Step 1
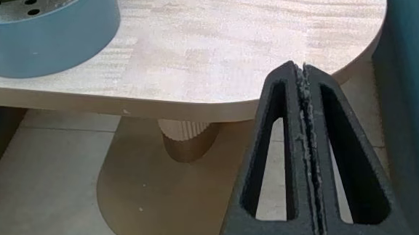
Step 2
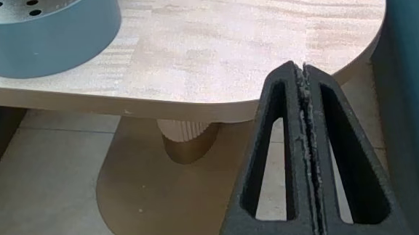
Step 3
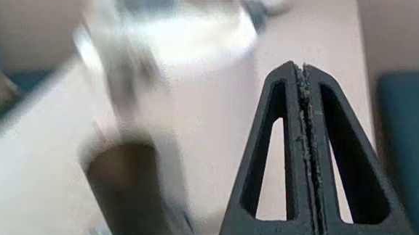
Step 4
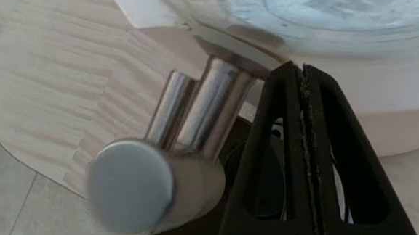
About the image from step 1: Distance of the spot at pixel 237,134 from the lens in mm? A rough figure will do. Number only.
1213
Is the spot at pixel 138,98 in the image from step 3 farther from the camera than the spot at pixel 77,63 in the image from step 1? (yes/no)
Yes.
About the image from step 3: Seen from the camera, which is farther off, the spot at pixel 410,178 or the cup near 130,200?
spot at pixel 410,178
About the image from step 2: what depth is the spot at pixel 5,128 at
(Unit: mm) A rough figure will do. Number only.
1216
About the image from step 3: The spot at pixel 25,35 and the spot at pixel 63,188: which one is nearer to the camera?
spot at pixel 63,188
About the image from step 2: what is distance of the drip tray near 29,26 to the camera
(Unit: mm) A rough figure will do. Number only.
319
